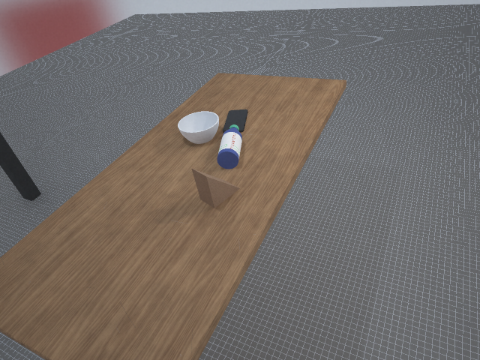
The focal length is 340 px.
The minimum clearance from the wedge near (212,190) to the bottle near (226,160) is 51 mm.
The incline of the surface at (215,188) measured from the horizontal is 90°.
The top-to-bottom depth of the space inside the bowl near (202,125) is 52 mm.
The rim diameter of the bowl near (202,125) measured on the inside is 124 mm.
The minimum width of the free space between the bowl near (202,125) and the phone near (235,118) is 21 mm.
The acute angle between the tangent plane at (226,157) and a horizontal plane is 90°.
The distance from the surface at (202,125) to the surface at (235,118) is 114 mm.
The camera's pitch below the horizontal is 38°.
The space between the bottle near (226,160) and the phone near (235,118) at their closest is 25 mm.
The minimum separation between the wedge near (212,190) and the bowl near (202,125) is 195 mm.
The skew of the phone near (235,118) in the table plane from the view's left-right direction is 83°.
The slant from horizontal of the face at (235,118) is 0°.
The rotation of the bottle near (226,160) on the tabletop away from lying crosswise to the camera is 84°.
